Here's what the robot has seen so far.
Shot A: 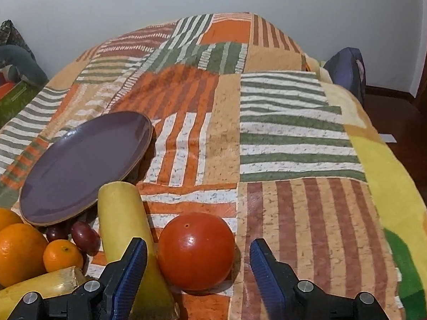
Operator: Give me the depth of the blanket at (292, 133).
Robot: 21 cm
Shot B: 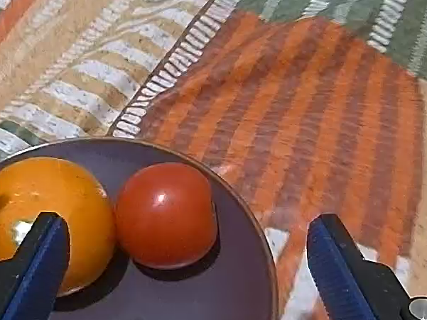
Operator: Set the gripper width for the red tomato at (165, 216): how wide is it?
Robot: 5 cm
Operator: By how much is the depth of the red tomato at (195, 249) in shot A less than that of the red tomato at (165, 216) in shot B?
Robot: 7 cm
